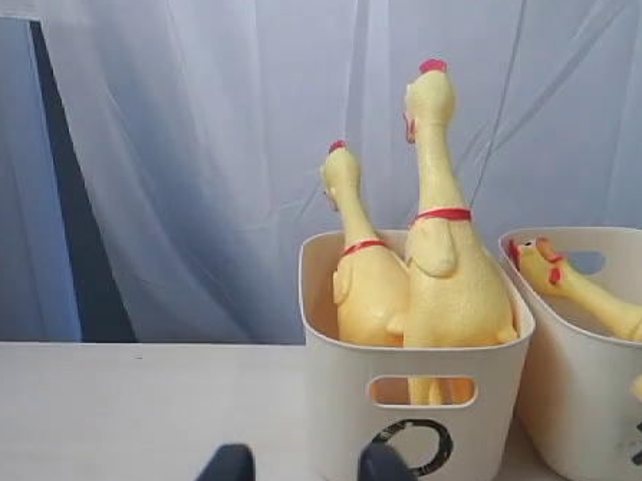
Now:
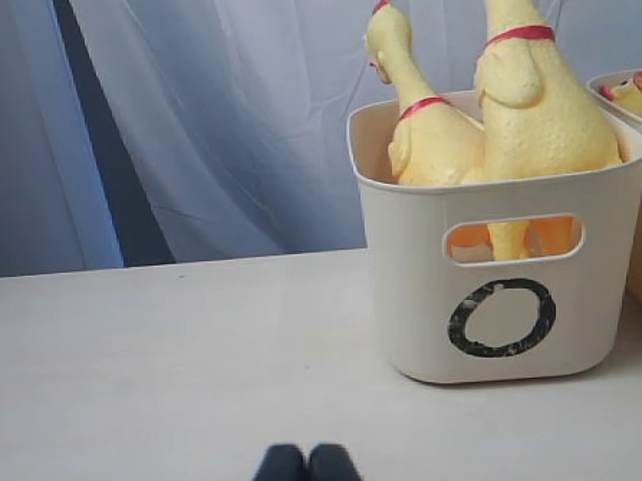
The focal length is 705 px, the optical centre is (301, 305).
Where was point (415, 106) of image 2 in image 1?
[358, 246]
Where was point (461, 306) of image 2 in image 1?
[379, 436]
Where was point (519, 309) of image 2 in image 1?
[423, 442]
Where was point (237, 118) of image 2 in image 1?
[202, 208]
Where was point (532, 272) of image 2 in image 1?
[435, 415]
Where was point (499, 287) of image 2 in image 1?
[409, 425]
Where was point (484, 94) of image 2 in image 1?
[411, 259]
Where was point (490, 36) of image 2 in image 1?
[420, 210]
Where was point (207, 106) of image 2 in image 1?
[176, 194]
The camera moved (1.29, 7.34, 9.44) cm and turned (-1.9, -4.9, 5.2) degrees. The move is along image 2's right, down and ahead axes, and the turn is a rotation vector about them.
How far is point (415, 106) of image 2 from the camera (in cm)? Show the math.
In image 1: (358, 246)
Lens distortion: small
Without the rotation = (358, 246) rotated by (1.9, 4.9, -5.2) degrees = (413, 214)
Shift in y = 214 - 106 = 108 px
Pixels from centre = 214 - 305 = -91 px
Depth = (focal length · move down - pixels from centre · move ahead) / shift = (705 · 7.34 - (-91) · 9.44) / 108 = (5174.7 - (-859.04)) / 108 = 6033.74 / 108 = 55.9 cm
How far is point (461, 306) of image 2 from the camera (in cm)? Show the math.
In image 1: (379, 436)
Lens distortion: small
Without the rotation = (379, 436) rotated by (1.9, 4.9, -5.2) degrees = (451, 403)
Shift in y = 403 - 306 = 97 px
Pixels from centre = 403 - 305 = 98 px
Depth = (focal length · move down - pixels from centre · move ahead) / shift = (705 · 7.34 - 98 · 9.44) / 97 = (5174.7 - 925.12) / 97 = 4249.58 / 97 = 43.8 cm
